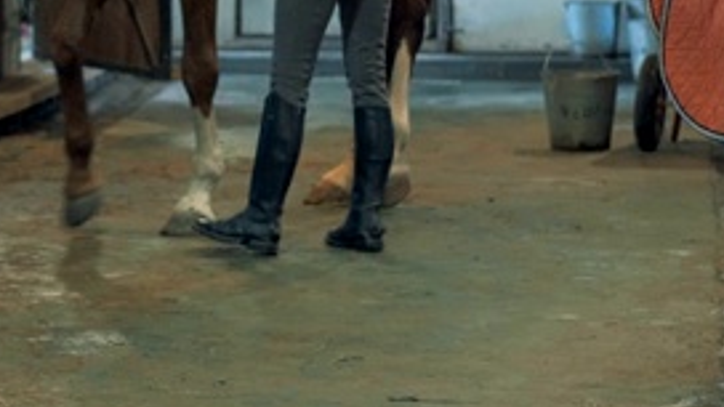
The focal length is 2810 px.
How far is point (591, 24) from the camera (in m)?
12.875
